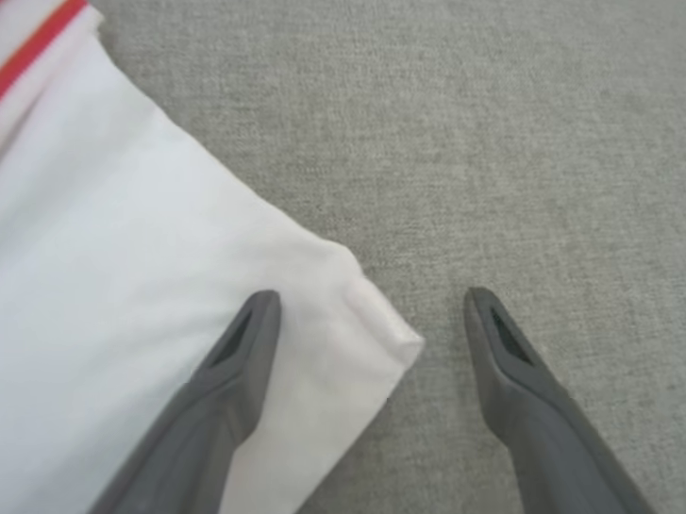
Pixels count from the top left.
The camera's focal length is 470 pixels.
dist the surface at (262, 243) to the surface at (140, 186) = 3cm
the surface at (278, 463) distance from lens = 9cm
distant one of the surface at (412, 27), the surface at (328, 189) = The surface at (412, 27)
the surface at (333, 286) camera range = 10cm
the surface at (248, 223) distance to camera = 11cm
